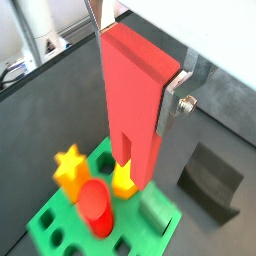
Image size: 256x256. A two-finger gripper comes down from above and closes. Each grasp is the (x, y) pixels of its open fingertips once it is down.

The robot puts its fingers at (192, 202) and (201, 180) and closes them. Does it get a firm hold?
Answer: Yes

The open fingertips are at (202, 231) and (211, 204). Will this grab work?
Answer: No

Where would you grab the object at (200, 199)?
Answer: [[198, 210], [210, 190]]

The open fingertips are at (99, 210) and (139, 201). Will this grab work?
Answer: No

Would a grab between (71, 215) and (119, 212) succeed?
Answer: Yes

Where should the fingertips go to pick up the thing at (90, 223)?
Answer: [[76, 221], [114, 192]]

